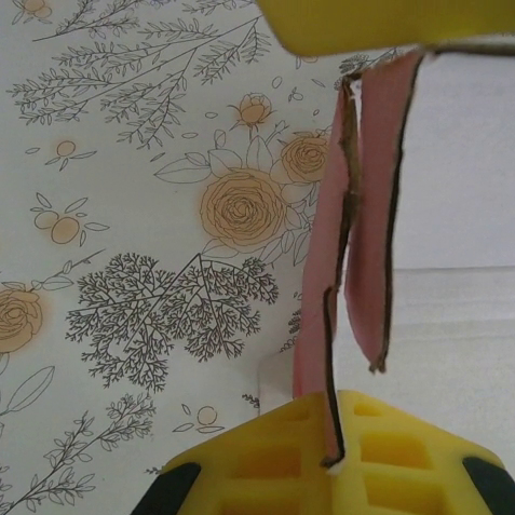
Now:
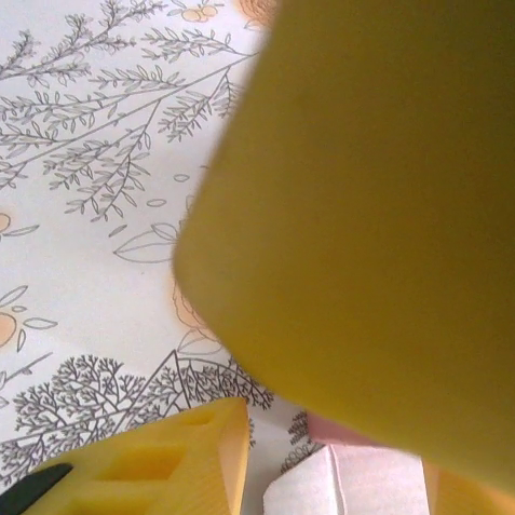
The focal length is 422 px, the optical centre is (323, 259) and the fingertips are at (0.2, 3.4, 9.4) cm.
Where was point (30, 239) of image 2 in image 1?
[90, 161]
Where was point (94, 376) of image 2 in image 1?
[136, 268]
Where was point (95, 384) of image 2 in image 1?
[137, 275]
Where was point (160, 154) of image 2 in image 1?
[194, 95]
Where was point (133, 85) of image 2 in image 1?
[174, 36]
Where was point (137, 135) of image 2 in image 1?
[176, 78]
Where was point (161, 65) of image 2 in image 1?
[198, 18]
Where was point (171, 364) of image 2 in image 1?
[196, 264]
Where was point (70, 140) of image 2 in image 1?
[122, 83]
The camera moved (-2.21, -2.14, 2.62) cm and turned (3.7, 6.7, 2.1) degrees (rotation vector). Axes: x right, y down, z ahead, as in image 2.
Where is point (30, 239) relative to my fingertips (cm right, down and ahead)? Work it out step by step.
In image 1: (90, 161)
Lens distortion: small
Without the rotation = (90, 161) rotated by (-3.7, -6.7, -2.1) degrees = (21, 193)
Shift in y = 193 - 239 = -46 px
Pixels from centre = 193 - 259 = -66 px
Depth = (focal length * move down - pixels from centre * move ahead) / shift = (422 * (-2.14) - (-66) * 2.62) / (-46) = (-903.08 - (-172.92)) / (-46) = -730.16 / (-46) = 15.9 cm
Right of the camera: about -11.2 cm
Down from the camera: about -0.8 cm
Offset = (right, down, depth) - fingertips = (-11.2, -0.8, 15.9) - (0.2, 3.4, 9.4) = (-11.4, -4.2, 6.5) cm
Between the fingers? no
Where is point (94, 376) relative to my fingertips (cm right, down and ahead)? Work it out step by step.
In image 1: (136, 268)
Lens distortion: small
Without the rotation = (136, 268) rotated by (-3.7, -6.7, -2.1) degrees = (74, 305)
Shift in y = 305 - 376 = -71 px
Pixels from centre = 305 - 259 = 46 px
Depth = (focal length * move down - pixels from centre * move ahead) / shift = (422 * (-2.14) - 46 * 2.62) / (-71) = (-903.08 - 120.52) / (-71) = -1023.6 / (-71) = 14.4 cm
Right of the camera = (x - centre x) * depth / focal length = (94 - 323) * 14.4 / 422 = -7.8 cm
Down from the camera = (y - centre y) * depth / focal length = (376 - 259) * 14.4 / 422 = 4.0 cm
Offset = (right, down, depth) - fingertips = (-7.8, 4.0, 14.4) - (0.2, 3.4, 9.4) = (-8.0, 0.6, 5.0) cm
Between the fingers? no
